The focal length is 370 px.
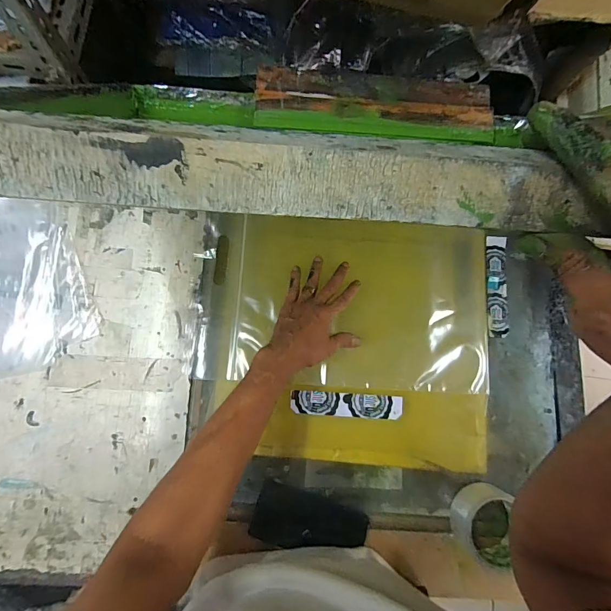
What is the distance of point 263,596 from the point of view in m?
0.336

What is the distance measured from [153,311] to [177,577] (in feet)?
1.088

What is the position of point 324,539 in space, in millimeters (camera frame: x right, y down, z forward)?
(24, 306, 491)

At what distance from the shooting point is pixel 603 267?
18.1 cm

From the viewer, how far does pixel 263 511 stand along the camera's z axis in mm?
500

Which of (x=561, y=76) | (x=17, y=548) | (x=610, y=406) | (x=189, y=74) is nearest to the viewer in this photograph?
(x=610, y=406)

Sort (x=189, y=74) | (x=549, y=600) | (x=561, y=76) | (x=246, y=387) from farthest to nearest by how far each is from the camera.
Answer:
(x=189, y=74)
(x=561, y=76)
(x=246, y=387)
(x=549, y=600)

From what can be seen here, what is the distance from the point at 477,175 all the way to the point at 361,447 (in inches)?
18.83

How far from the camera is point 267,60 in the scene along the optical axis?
76.8cm

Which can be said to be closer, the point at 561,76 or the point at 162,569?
the point at 162,569

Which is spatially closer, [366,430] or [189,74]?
[366,430]

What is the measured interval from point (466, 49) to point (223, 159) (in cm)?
65.0

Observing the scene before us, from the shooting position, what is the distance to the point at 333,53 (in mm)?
651

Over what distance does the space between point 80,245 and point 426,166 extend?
545 mm

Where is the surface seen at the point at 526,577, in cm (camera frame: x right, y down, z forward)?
(18.2, 22.4, 31.0)

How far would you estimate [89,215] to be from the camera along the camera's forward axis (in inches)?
21.98

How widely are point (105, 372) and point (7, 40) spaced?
520mm

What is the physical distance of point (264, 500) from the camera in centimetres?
50.3

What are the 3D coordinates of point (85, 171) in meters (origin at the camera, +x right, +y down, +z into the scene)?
(-0.106, -0.065, 0.176)

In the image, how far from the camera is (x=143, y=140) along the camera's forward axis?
0.169 meters

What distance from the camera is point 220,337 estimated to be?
54.1cm

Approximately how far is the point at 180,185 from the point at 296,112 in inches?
15.54
